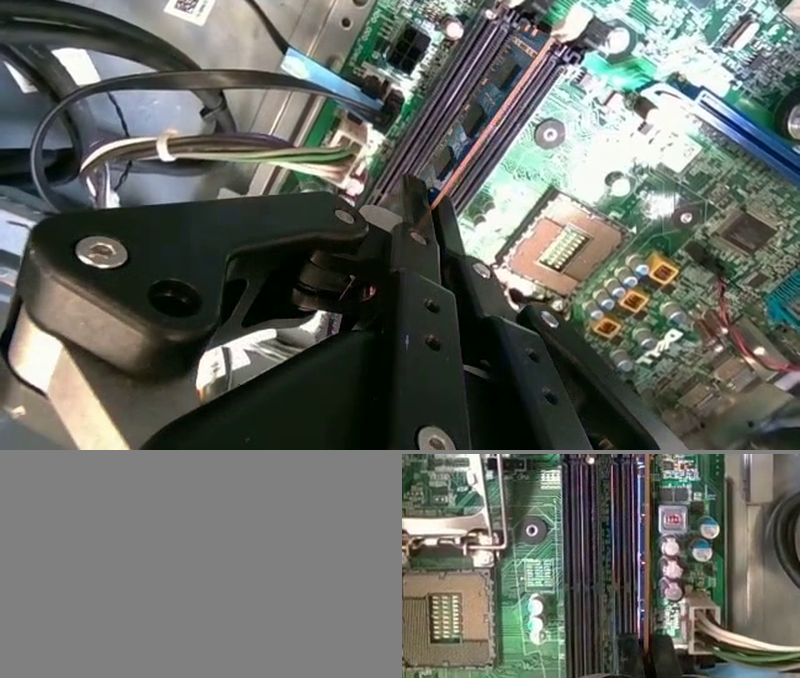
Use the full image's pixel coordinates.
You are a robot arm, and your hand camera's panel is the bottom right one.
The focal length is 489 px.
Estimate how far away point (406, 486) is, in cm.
20.3
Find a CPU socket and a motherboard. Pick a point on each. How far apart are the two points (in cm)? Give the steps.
CPU socket: pixel (445, 617), depth ≈ 20.5 cm
Motherboard: pixel (523, 566), depth ≈ 20.4 cm
Offset in the image plane ≈ 3.9 cm
Depth offset = 20.5 - 20.4 = 0.1 cm
Total distance = sqrt(offset in the image plane^2 + depth offset^2) = sqrt(3.9^2 + 0.1^2) = 3.9 cm
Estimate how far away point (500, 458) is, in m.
0.183
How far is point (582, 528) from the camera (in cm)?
19.9
